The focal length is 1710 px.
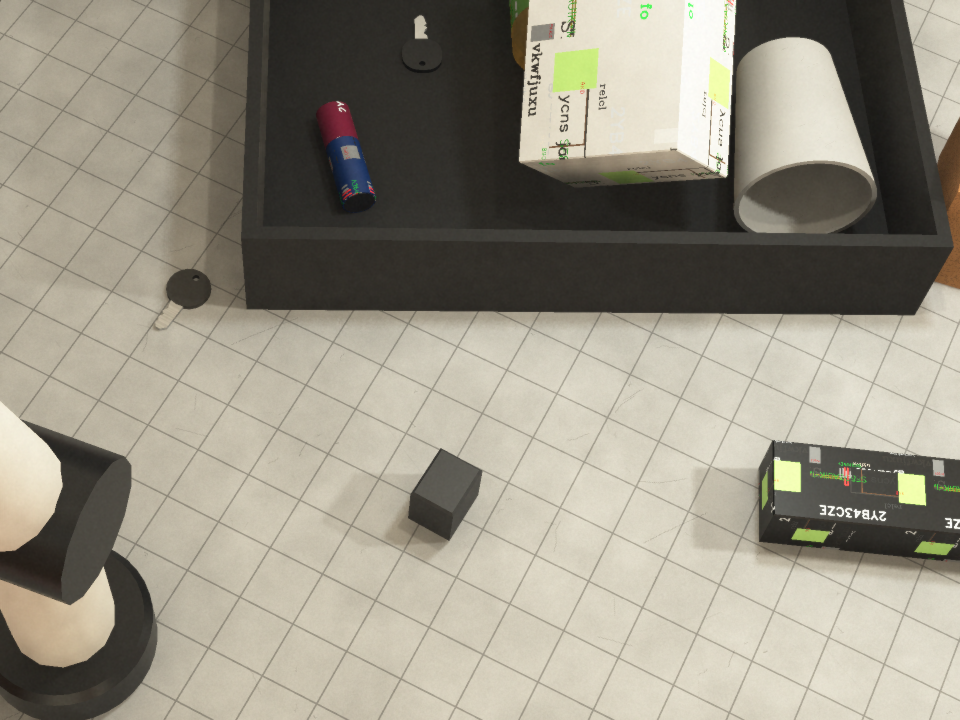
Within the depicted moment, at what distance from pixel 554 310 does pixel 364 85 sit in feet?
0.653

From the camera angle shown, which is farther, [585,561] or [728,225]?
[728,225]

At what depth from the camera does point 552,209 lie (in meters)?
1.048

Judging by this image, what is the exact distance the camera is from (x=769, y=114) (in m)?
1.007

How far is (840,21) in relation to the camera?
44.93 inches

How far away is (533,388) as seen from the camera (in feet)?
3.244

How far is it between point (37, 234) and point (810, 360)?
1.520ft

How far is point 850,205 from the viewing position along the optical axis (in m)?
1.036

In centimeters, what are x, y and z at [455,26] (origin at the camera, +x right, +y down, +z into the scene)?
(-1.6, -21.7, 111.4)

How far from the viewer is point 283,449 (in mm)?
957

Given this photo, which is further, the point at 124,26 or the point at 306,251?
the point at 124,26

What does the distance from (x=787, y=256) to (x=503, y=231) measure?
0.163 meters

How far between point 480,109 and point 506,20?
76 millimetres

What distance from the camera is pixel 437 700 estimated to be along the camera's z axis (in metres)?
0.893

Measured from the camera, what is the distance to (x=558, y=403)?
38.78 inches

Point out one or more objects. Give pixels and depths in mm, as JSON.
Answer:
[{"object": "key", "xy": [184, 295], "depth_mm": 998}, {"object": "block", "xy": [444, 494], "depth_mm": 914}]

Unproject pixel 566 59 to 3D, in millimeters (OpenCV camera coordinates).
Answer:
(49, -170, 969)
